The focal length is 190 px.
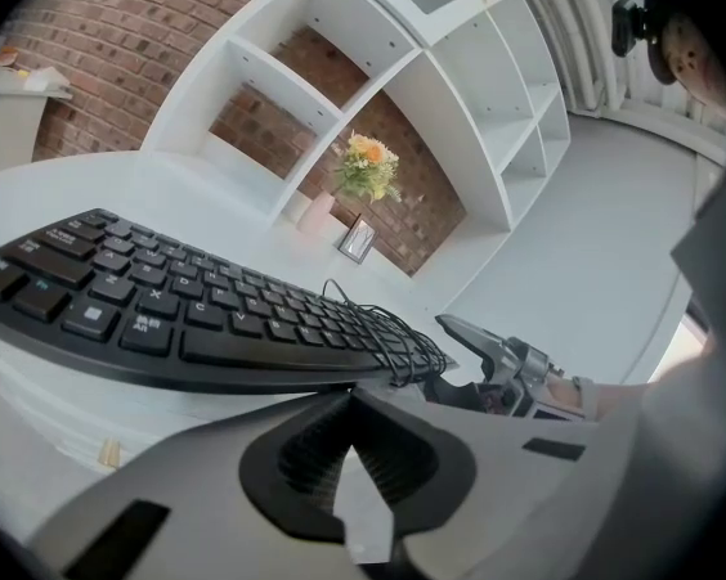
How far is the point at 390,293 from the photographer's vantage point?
0.680 metres

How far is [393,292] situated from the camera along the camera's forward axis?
29.28 inches

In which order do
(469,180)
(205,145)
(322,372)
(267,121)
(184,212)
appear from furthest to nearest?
(469,180)
(267,121)
(205,145)
(184,212)
(322,372)

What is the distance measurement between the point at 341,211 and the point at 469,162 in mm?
467

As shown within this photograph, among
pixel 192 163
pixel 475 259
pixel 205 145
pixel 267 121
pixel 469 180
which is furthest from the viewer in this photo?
pixel 475 259

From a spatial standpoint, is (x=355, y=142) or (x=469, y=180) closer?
(x=355, y=142)

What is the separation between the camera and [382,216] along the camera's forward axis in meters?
0.774

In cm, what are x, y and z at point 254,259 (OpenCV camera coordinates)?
(-13.8, -4.0, 22.5)

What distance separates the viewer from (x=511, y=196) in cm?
68.3

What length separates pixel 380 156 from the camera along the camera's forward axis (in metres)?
0.356

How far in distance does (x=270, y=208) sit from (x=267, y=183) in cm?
20.9

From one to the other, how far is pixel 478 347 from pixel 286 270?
0.268 m

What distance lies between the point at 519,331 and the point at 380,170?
914 millimetres

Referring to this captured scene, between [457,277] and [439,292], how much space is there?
0.323ft

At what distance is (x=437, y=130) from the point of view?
479 millimetres

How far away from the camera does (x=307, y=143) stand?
1.662ft

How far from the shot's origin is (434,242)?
0.969 meters

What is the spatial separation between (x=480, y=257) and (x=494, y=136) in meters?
0.456

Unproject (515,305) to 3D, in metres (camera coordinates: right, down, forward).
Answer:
(0.747, 0.075, 0.827)

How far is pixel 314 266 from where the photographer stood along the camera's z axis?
14.41 inches

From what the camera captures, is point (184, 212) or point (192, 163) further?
point (192, 163)

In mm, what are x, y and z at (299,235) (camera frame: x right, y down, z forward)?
(-154, -132, 448)

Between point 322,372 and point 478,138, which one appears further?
point 478,138
